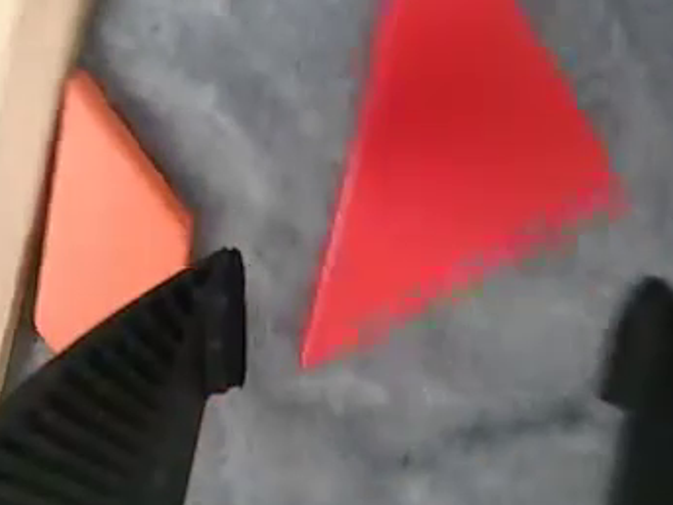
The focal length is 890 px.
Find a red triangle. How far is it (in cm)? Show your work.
Pixel: (476, 159)
Opposite edges: (361, 108), (609, 165)
Apparent size = sqrt((609 - 361)^2 + (165 - 108)^2) = 254 px
True size: about 4.7 cm
Distance from the camera = focal length * true size / apparent size = 890 * 4.7 / 254 = 16.5 cm
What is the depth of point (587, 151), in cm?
16.4
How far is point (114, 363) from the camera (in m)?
0.10
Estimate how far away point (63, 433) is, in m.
0.09
